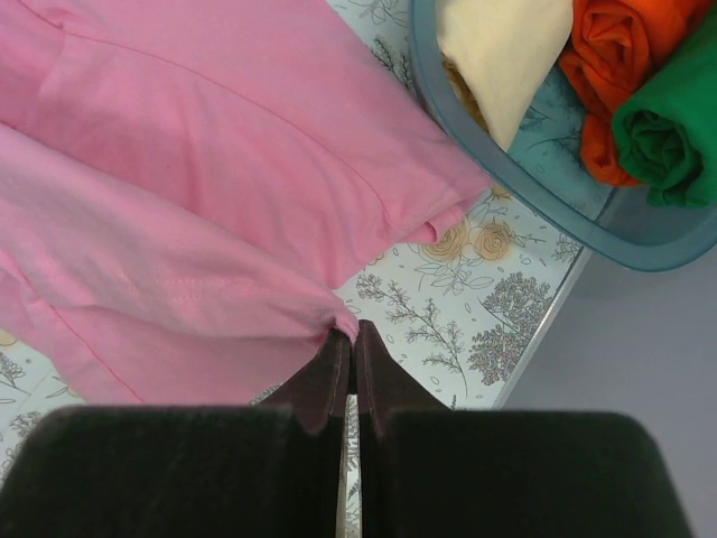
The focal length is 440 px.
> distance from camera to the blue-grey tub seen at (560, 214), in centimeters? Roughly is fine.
Approximately 23 cm.
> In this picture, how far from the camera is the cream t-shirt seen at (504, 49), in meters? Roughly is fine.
Approximately 0.22 m.
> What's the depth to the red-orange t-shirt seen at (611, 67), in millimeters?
That's 268 mm.
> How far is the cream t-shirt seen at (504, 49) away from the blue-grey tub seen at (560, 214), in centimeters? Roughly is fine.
Around 9 cm, point to point.
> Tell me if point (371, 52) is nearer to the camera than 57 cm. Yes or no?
Yes
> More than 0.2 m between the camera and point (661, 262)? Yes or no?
Yes
